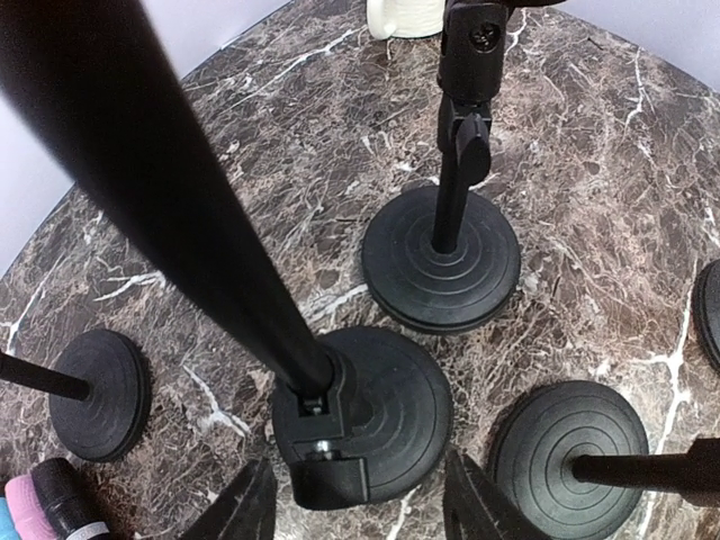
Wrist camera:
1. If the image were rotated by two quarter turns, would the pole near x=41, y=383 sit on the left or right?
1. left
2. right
2.
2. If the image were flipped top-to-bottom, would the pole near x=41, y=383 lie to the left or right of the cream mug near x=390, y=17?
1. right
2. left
2.
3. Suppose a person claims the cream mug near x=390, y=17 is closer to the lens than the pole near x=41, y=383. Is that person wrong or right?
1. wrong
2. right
1.
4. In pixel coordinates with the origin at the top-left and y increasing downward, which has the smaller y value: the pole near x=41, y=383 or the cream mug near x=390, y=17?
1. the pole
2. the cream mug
2.
